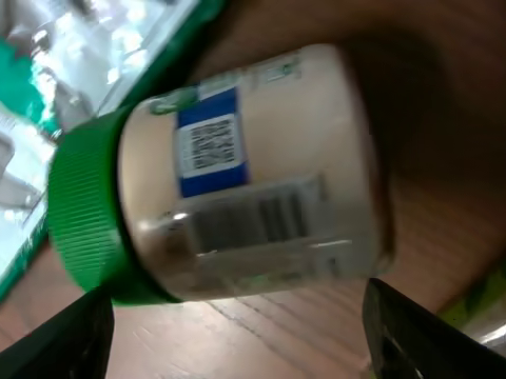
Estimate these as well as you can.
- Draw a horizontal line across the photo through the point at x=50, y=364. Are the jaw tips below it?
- No.
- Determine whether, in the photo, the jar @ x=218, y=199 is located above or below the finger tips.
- In the photo, the jar @ x=218, y=199 is above the finger tips.
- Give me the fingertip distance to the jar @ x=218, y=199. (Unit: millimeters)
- Around 37 mm, I'd say.
